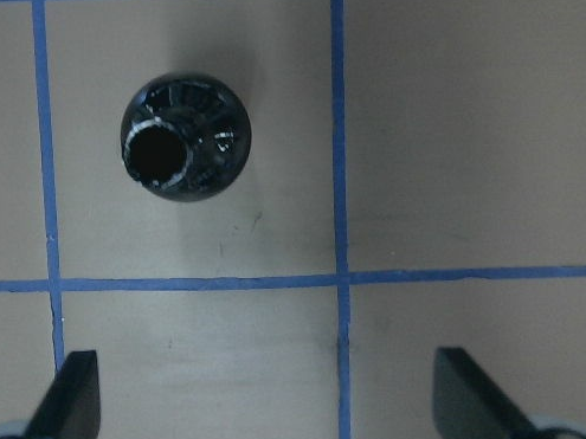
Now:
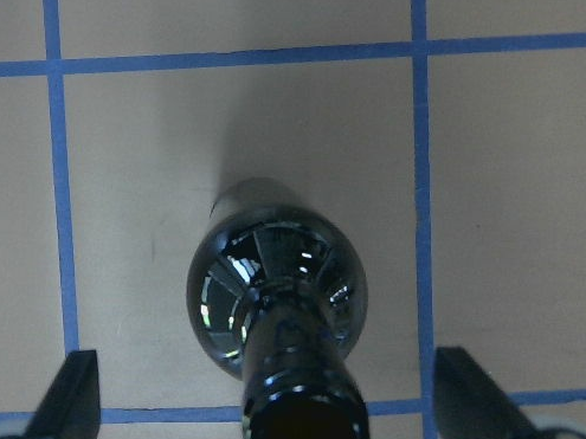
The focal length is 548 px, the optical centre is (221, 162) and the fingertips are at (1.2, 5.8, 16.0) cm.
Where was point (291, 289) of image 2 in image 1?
[187, 117]
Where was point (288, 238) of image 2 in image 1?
[196, 92]
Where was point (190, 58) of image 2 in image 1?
out of view
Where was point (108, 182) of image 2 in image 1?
[82, 89]
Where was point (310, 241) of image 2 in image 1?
[213, 98]
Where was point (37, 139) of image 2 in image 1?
[23, 53]
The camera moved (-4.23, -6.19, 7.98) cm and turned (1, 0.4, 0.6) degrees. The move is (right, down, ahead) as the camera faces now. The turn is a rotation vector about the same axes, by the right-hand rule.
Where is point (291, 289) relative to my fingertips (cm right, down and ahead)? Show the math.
Match in image 1: (187, 117)
Lens distortion: small
Without the rotation = (187, 117) rotated by (-1, -0.4, -0.6) degrees = (183, 127)
Parallax in y = 127 - 289 = -162 px
Pixels from centre = 127 - 162 = -35 px
Depth = (focal length × move down - pixels from centre × move ahead) / parallax = (548 × (-6.19) - (-35) × 7.98) / (-162) = (-3392.12 - (-279.3)) / (-162) = -3112.82 / (-162) = 19.2 cm
Right of the camera = (x - centre x) × depth / focal length = (291 - 221) × 19.2 / 548 = 2.5 cm
Down from the camera = (y - centre y) × depth / focal length = (289 - 162) × 19.2 / 548 = 4.4 cm
Offset = (right, down, depth) - fingertips = (2.5, 4.4, 19.2) - (1.2, 5.8, 16.0) = (1.3, -1.4, 3.2) cm
Would closing now pinch that exact spot? no
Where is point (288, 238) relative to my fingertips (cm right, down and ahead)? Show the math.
Match in image 1: (196, 92)
Lens distortion: small
Without the rotation = (196, 92) rotated by (-1, -0.4, -0.6) degrees = (192, 102)
Parallax in y = 102 - 238 = -136 px
Pixels from centre = 102 - 162 = -60 px
Depth = (focal length × move down - pixels from centre × move ahead) / parallax = (548 × (-6.19) - (-60) × 7.98) / (-136) = (-3392.12 - (-478.8)) / (-136) = -2913.32 / (-136) = 21.4 cm
Right of the camera = (x - centre x) × depth / focal length = (288 - 221) × 21.4 / 548 = 2.6 cm
Down from the camera = (y - centre y) × depth / focal length = (238 - 162) × 21.4 / 548 = 3.0 cm
Offset = (right, down, depth) - fingertips = (2.6, 3.0, 21.4) - (1.2, 5.8, 16.0) = (1.4, -2.8, 5.4) cm
Would closing now pinch that exact spot? no
